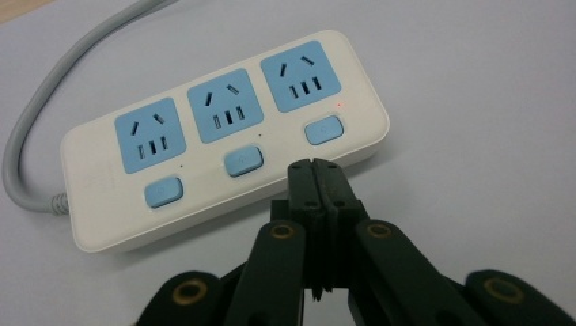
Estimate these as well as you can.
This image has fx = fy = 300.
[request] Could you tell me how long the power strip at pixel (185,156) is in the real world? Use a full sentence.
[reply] The object referred to as the power strip at pixel (185,156) is roughly 16.3 centimetres long.
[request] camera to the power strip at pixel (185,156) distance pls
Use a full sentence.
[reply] The distance from the camera to the power strip at pixel (185,156) is 14.8 centimetres.
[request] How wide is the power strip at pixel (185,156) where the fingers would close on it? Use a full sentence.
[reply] The physical width of the power strip at pixel (185,156) comes out to 7.3 centimetres.
